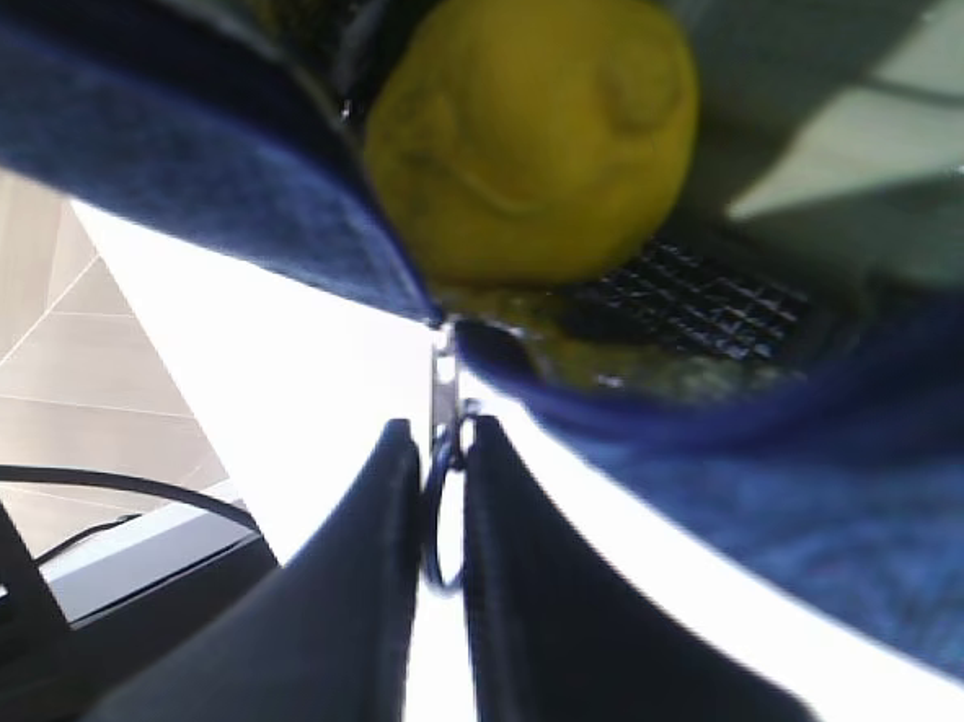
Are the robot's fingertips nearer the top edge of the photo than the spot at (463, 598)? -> Yes.
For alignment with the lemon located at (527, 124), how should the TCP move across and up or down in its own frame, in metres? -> Aligning the claw with the lemon located at (527, 124) in the gripper's own frame takes 0.015 m right and 0.047 m up.
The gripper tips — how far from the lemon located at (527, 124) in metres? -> From the end effector fingertips to the lemon located at (527, 124) it is 0.055 m.
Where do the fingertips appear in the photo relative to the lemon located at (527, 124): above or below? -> In the photo, the fingertips are below the lemon located at (527, 124).
